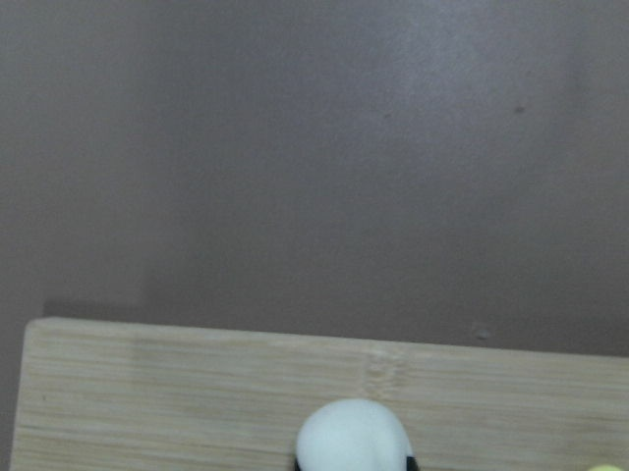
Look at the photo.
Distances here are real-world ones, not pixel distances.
the spot at pixel (64, 203) → the spot at pixel (323, 127) length ... 120 mm
the spot at pixel (238, 94) to the spot at pixel (224, 356) dist ... 112 mm
the spot at pixel (224, 356) distance from viewpoint ... 179 mm
camera-to-spot at pixel (604, 158) distance ... 186 mm
